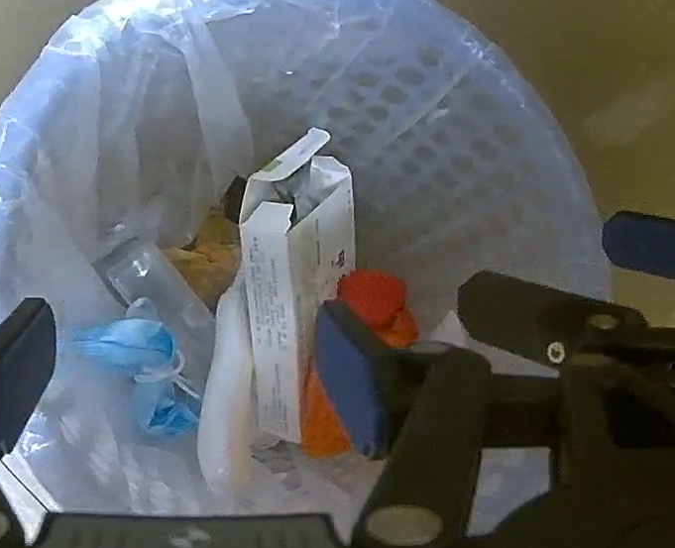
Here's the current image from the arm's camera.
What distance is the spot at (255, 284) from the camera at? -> 32.7 cm from the camera.
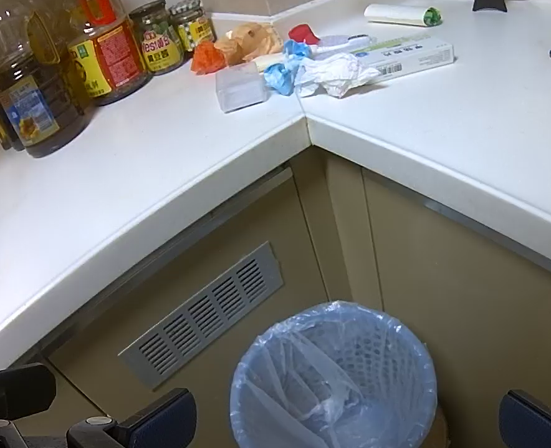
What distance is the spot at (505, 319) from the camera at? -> 41.9 cm from the camera.
